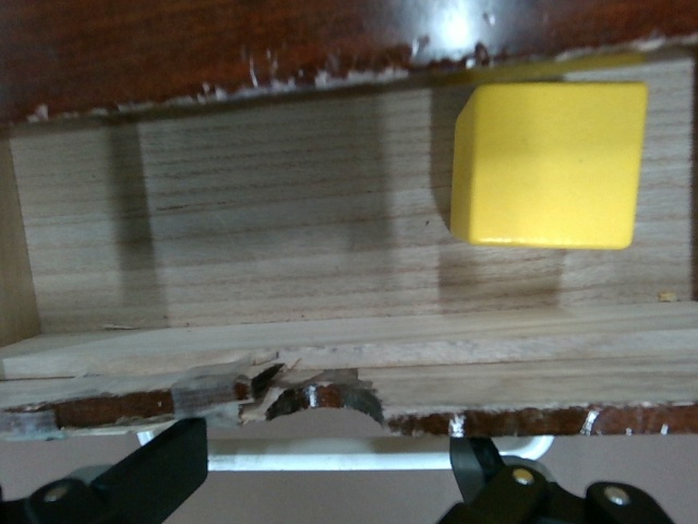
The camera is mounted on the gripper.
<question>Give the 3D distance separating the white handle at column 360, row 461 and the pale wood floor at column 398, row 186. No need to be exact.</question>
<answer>5 in</answer>
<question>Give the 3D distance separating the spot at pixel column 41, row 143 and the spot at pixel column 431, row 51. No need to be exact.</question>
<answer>7 in</answer>
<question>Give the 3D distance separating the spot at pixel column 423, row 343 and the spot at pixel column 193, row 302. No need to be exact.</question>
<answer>4 in</answer>
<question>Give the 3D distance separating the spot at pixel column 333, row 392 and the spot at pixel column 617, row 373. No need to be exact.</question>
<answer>3 in</answer>
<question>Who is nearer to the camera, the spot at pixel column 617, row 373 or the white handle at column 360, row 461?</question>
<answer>The spot at pixel column 617, row 373</answer>
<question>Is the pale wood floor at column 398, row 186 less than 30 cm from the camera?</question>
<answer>Yes</answer>
